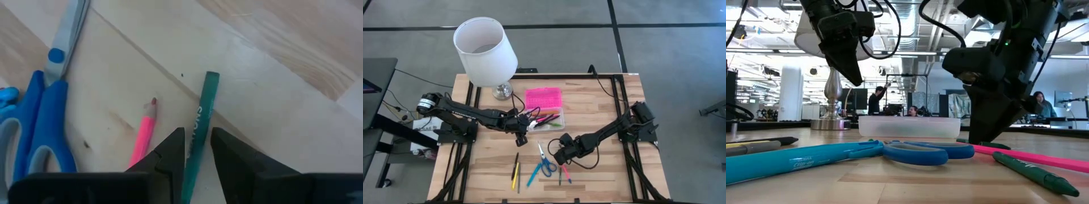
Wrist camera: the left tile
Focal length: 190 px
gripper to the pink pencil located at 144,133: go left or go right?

left

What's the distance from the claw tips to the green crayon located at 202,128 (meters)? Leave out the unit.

0.006

